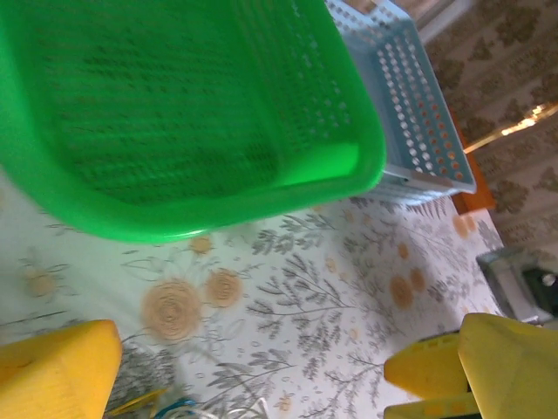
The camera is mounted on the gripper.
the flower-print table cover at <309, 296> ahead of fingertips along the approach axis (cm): 17
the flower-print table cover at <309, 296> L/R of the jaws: right
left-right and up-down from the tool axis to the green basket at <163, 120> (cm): left by 10 / up by 2
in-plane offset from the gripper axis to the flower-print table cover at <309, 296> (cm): right by 2 / down by 13
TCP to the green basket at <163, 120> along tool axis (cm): 21
